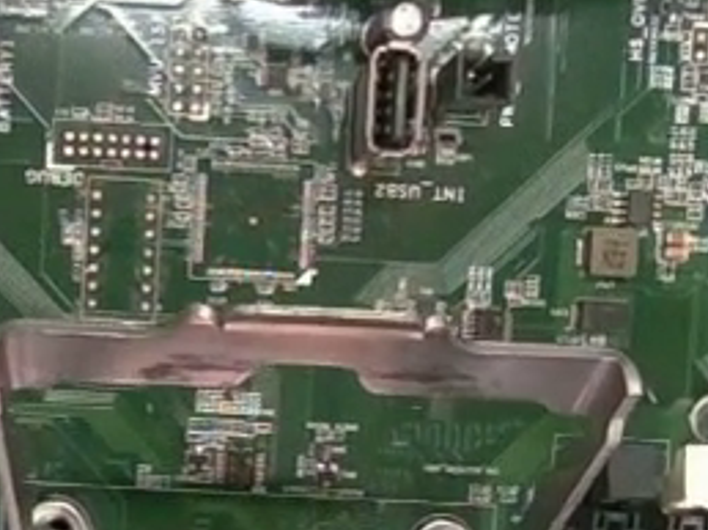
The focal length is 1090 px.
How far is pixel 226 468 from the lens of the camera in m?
0.155

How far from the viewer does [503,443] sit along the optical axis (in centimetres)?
16.2

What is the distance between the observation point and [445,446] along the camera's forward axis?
161mm

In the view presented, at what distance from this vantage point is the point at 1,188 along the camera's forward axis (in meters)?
0.152

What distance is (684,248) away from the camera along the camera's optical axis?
0.168 meters

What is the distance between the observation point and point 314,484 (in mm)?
157

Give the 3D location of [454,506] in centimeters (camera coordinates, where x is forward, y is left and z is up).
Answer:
(16.0, -1.5, -3.5)

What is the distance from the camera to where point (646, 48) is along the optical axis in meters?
0.169

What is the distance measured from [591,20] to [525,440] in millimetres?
61

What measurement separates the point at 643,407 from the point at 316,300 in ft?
0.167

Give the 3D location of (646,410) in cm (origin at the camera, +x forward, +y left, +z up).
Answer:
(16.7, -4.2, -2.2)

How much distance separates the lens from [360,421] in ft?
0.521

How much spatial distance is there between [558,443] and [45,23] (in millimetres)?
96

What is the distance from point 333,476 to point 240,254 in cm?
3.5

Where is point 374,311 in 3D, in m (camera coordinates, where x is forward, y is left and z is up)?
(0.161, -0.003, -0.007)

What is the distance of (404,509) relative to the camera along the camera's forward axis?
0.522 feet

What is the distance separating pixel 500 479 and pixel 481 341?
0.80 inches

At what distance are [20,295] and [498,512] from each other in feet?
0.250
